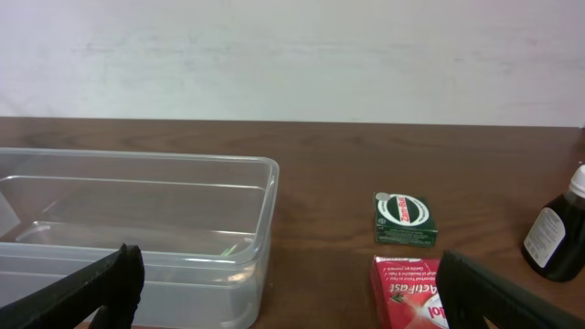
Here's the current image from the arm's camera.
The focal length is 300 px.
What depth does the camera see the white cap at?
0.253 m
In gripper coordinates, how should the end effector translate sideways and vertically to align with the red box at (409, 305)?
Right by 0.090 m, then down by 0.121 m
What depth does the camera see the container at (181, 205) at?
0.324 m
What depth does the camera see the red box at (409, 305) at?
0.225 m
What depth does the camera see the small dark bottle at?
0.272 m
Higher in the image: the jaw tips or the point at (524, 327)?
The jaw tips
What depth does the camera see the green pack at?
0.317 m
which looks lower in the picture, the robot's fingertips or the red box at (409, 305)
The red box at (409, 305)
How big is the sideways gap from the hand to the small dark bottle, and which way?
Right by 0.243 m
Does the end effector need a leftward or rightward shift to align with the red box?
Right
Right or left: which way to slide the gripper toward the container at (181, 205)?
Left
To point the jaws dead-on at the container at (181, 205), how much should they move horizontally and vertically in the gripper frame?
Left by 0.120 m, then down by 0.105 m
